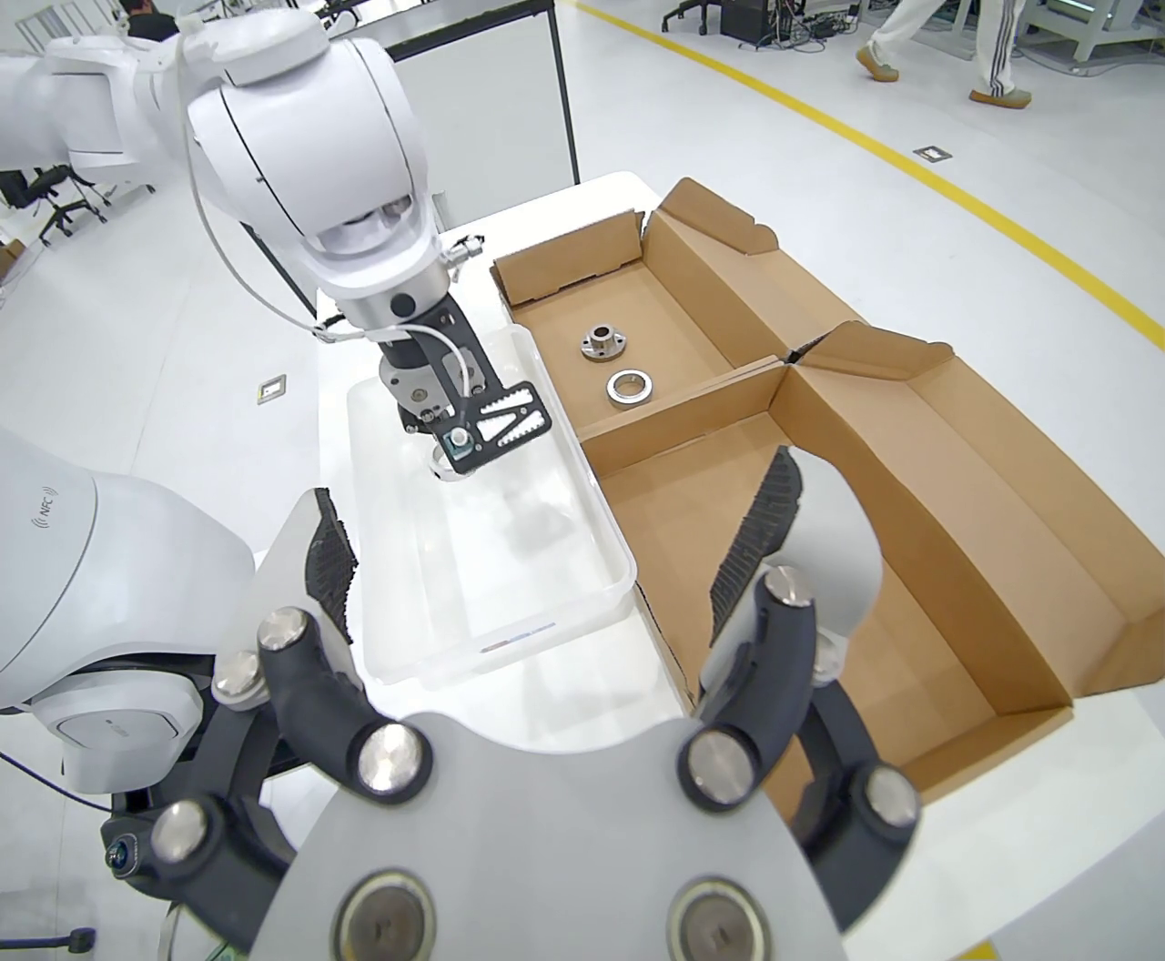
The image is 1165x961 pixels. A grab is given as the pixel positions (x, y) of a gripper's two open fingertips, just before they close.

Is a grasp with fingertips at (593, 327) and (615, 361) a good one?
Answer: Yes

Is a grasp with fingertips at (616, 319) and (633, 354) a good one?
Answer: No

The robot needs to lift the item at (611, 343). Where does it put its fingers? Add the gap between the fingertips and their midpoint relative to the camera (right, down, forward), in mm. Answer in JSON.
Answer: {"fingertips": [[583, 333], [620, 357]], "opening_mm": 67, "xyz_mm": [47, -146, 538]}

